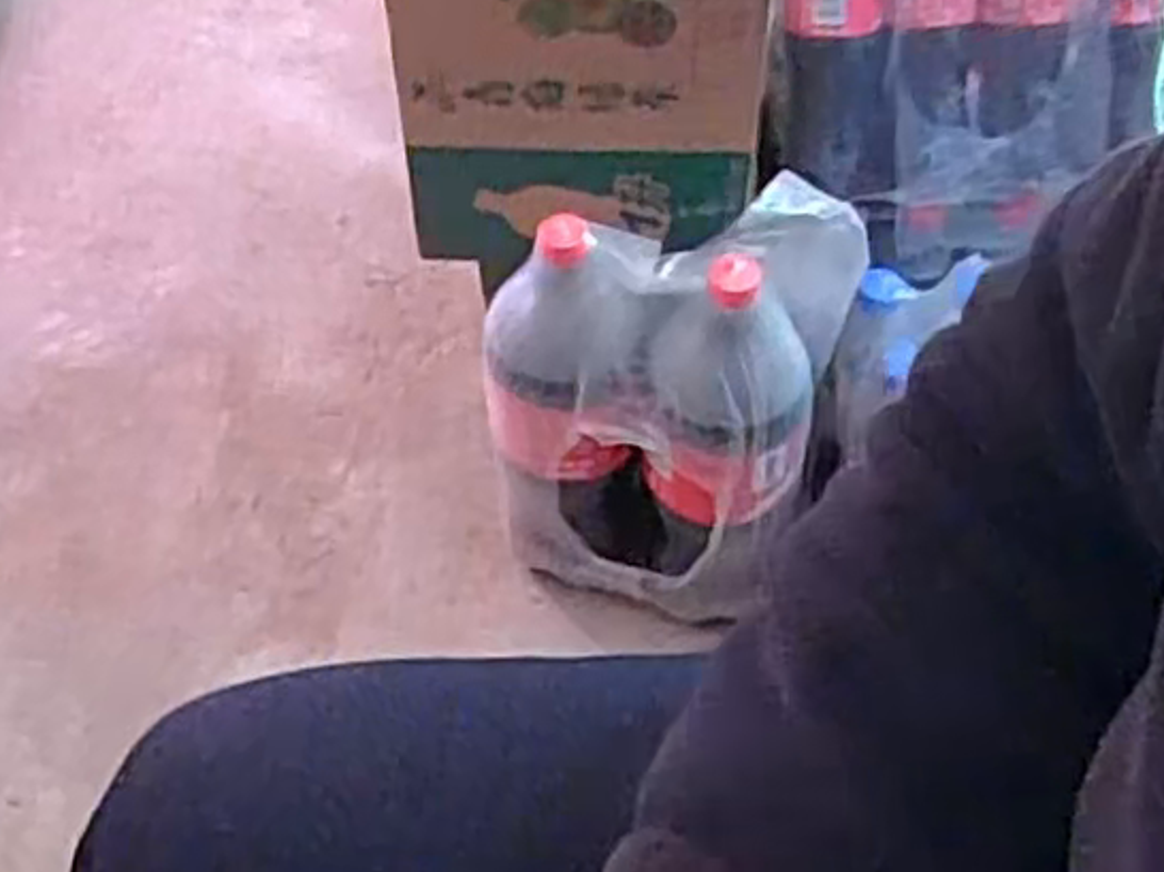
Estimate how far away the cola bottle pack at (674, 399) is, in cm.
94.3
